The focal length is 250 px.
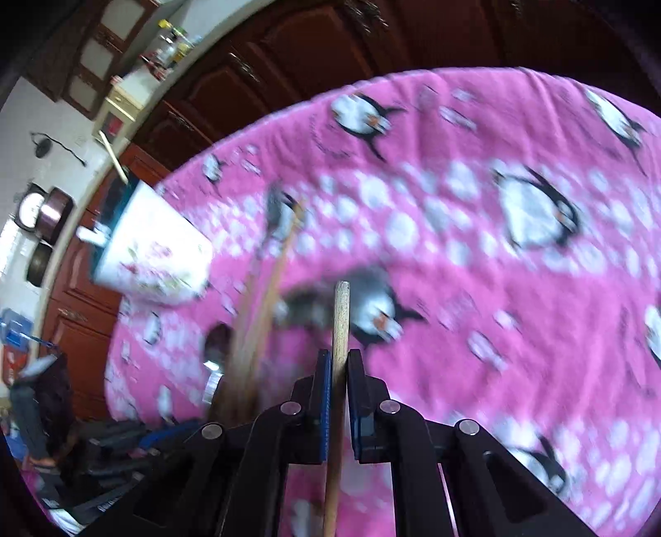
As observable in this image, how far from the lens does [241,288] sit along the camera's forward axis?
202 mm

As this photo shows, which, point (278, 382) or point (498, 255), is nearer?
point (498, 255)

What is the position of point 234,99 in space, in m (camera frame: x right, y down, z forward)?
(-0.355, -0.701, 0.669)

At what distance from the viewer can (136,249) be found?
17.3 cm

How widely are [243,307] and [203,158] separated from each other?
0.219 m

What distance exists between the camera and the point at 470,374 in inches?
4.03

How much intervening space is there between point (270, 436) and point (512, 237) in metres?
0.143

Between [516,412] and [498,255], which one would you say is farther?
[498,255]

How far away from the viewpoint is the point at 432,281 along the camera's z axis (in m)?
0.129

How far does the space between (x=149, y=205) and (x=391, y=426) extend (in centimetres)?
25.0

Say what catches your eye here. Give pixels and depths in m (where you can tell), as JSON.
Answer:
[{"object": "stick", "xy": [112, 155]}, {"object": "single wooden chopstick", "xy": [340, 314], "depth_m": 0.124}]

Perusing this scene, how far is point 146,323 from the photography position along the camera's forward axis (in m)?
0.285

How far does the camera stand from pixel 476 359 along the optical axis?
0.104m

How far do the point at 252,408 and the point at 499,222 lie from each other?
19.1 centimetres

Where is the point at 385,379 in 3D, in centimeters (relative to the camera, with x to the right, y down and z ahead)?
(2.6, 4.3, 12.2)

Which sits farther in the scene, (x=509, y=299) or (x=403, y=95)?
(x=403, y=95)

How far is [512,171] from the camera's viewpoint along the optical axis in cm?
10.8

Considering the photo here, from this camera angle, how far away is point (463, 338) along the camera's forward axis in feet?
0.362
